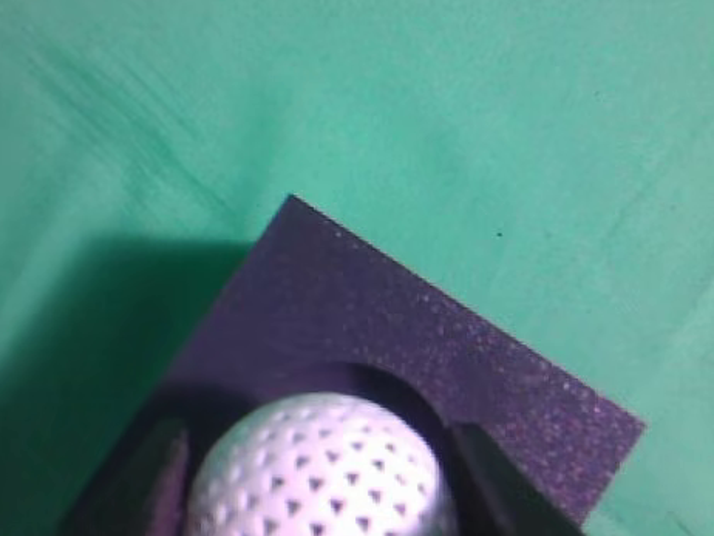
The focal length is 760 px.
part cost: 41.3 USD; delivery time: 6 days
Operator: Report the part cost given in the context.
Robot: 41.3 USD
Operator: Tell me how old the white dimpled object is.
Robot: I can't tell its age from a photo.
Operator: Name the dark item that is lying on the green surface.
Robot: a dark, square-cornered object
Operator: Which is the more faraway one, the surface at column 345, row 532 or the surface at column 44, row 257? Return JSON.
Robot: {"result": "surface at column 44, row 257"}
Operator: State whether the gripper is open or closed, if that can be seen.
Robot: can't tell from this view
